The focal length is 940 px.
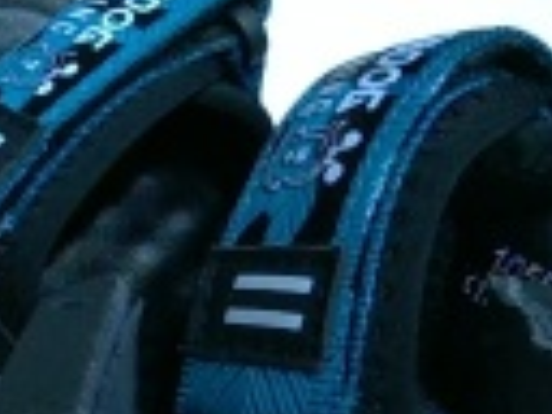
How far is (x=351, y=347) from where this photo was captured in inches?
3.48

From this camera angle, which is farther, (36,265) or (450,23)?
(450,23)

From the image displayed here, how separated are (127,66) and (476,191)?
4.6 cm

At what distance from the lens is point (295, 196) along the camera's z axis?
9.9 cm

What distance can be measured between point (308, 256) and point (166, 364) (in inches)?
0.89

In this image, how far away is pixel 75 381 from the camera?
0.076 metres

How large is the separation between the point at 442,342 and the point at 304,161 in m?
0.026

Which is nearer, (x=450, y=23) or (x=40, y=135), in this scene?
(x=40, y=135)

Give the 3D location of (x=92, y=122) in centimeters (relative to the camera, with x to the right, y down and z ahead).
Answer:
(-2.3, -1.0, 11.5)

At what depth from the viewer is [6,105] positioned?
117mm

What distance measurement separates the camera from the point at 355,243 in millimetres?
93

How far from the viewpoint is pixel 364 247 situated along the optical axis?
0.302 ft

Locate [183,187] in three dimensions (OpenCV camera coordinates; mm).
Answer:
(-13, -2, 128)

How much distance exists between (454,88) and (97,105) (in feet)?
0.142

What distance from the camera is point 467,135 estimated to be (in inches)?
4.09

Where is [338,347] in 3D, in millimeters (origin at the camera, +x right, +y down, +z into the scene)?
(6, 13, 88)

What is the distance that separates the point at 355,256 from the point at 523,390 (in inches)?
0.79

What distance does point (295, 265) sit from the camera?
0.094m

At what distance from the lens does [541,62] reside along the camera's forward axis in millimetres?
120

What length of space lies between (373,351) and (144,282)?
38mm
